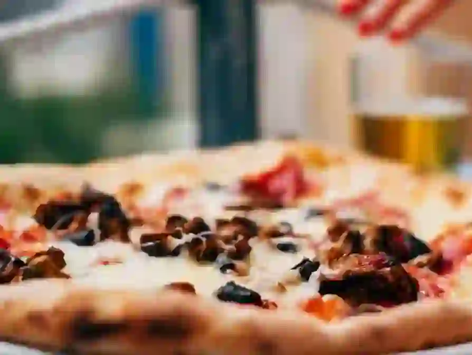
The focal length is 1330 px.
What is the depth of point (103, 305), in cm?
49.2
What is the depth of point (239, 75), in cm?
91.9
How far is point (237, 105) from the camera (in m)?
0.92
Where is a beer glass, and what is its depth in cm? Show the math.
Position in the image: (409, 106)
Edges: (362, 44), (454, 167)
Size in pixels = sqrt((454 - 362)^2 + (167 - 44)^2) = 154 px
Physical size: about 10.6 cm
Distance from the camera = focal length * physical size / size in pixels = 1330 * 10.6 / 154 = 91.5 cm
